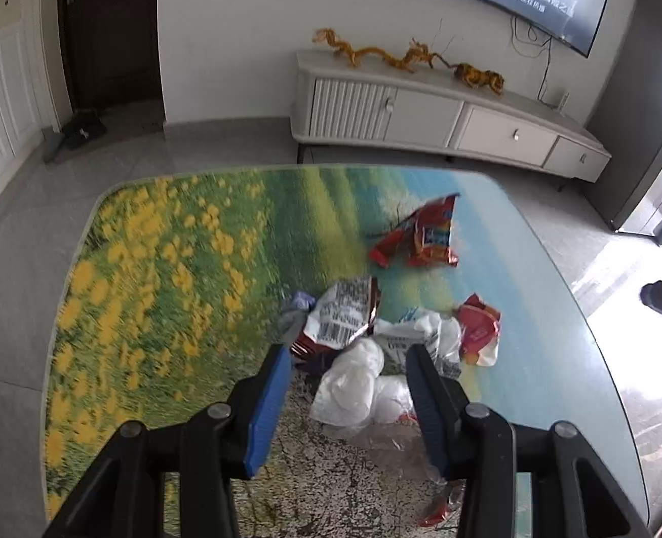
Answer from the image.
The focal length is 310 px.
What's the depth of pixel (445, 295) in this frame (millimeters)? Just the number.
287
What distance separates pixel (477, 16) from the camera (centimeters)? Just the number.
90.4
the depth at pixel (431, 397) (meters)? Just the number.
0.083
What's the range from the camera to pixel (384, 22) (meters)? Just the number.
0.938
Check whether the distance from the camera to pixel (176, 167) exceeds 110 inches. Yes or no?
No
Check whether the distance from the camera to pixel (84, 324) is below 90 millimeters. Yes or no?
No
